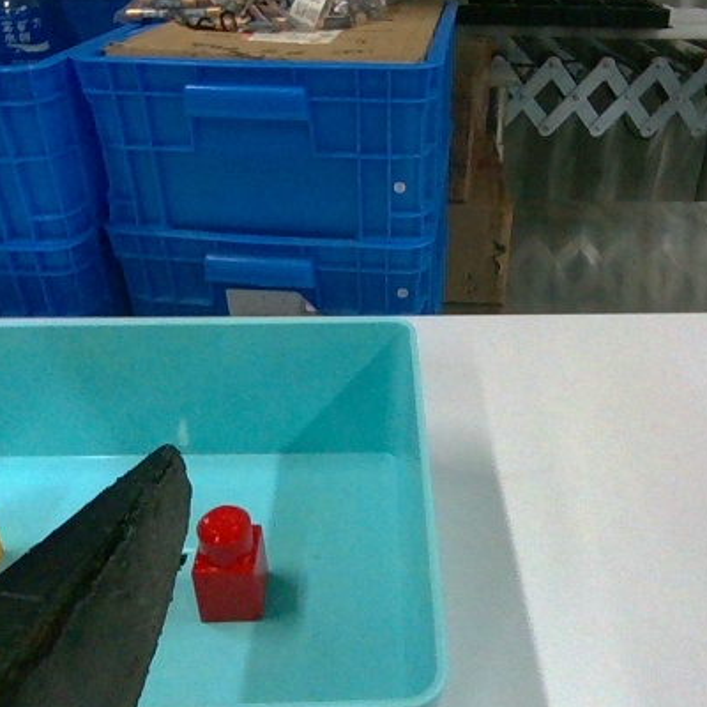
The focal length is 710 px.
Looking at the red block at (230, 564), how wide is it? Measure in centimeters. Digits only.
3.4
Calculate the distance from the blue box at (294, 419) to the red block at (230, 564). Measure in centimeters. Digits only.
12.4
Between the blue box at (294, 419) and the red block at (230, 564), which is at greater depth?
blue box
